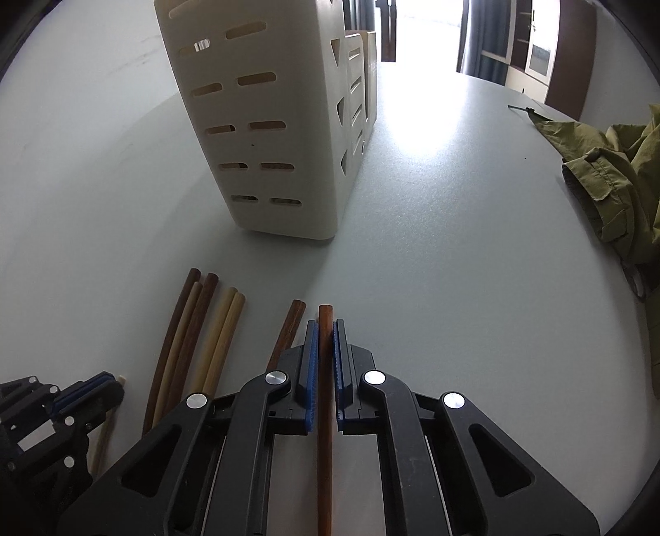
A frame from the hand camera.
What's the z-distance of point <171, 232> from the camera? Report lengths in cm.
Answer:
Approximately 17.9 centimeters.
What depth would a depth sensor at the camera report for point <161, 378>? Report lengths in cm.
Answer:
Approximately 11.2 centimeters.
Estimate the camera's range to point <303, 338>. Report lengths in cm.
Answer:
Approximately 12.5 centimeters.
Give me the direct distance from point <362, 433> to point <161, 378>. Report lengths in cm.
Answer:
Approximately 11.6 centimeters.
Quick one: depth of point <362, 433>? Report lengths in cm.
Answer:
Approximately 6.7 centimeters.
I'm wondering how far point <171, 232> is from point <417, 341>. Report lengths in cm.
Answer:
Approximately 19.8 centimeters.
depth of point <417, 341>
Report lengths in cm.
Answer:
Approximately 12.0 centimeters.
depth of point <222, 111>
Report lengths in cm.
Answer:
Approximately 9.3 centimeters.
